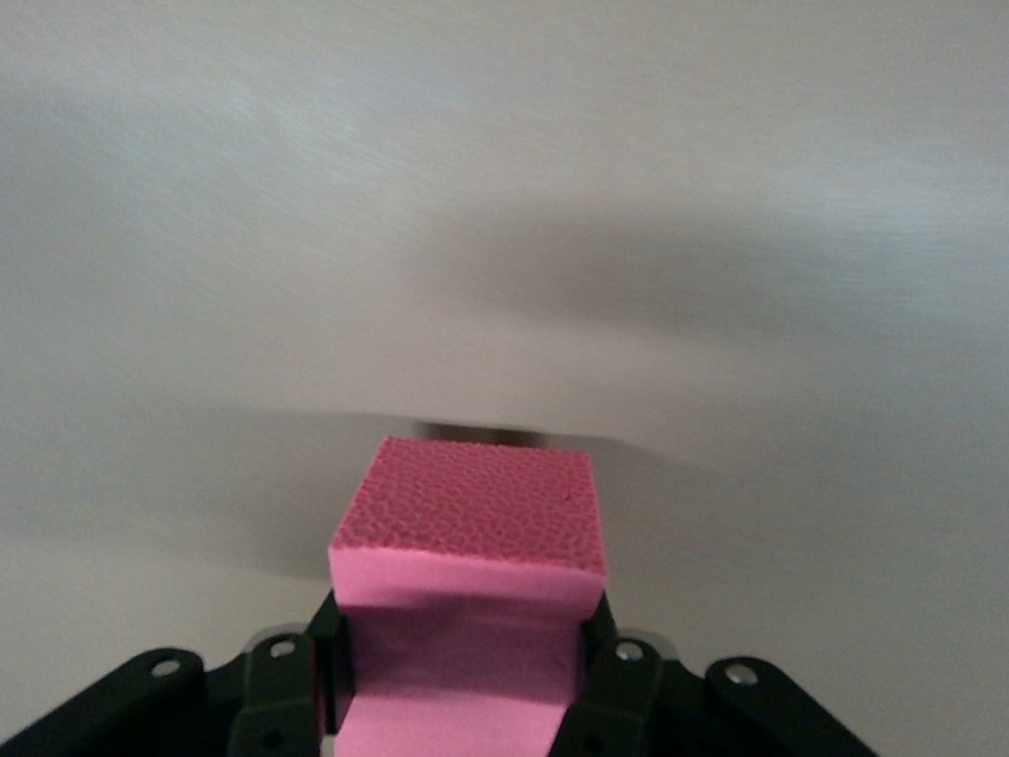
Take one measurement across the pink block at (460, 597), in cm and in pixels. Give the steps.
True size ~ 5.5 cm
Opposite edges: (338, 597), (599, 597)
Size in pixels = 599 - 338 = 261 px
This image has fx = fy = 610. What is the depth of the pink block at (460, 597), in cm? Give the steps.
Distance = focal length * true size / size in pixels = 610 * 5.5 / 261 = 12.9 cm
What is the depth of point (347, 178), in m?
0.180
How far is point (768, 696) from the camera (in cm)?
10.1
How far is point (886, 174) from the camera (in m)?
0.176
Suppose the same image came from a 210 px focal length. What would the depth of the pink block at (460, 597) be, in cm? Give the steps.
Distance = focal length * true size / size in pixels = 210 * 5.5 / 261 = 4.4 cm
